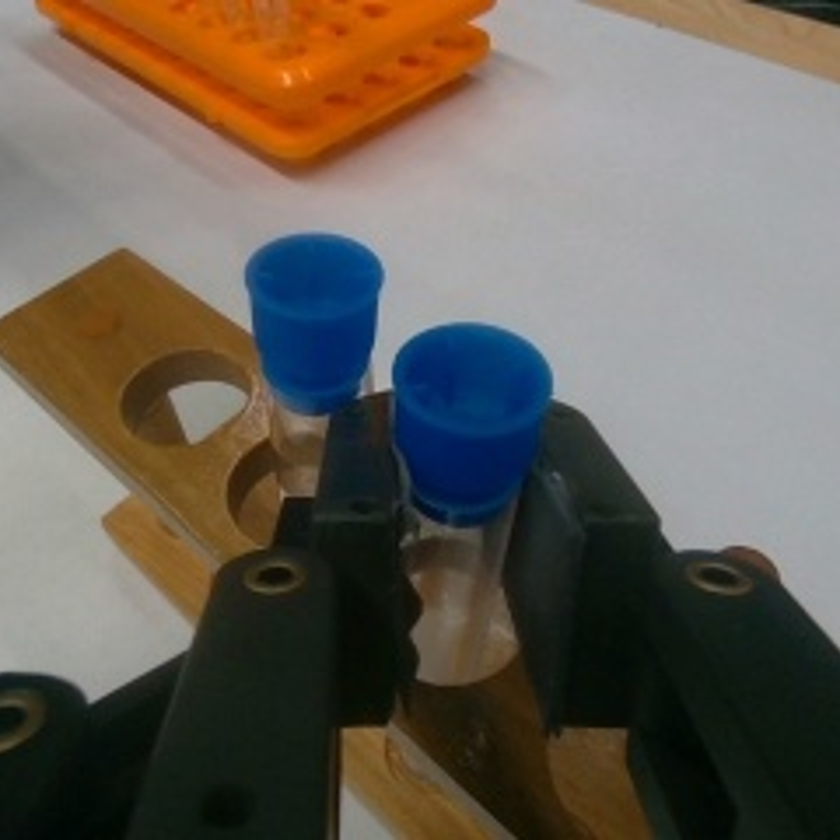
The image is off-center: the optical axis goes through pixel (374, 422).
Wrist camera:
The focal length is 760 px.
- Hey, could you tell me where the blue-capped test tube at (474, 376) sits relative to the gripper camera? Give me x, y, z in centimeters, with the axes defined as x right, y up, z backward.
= (1.0, 0.5, -7.9)
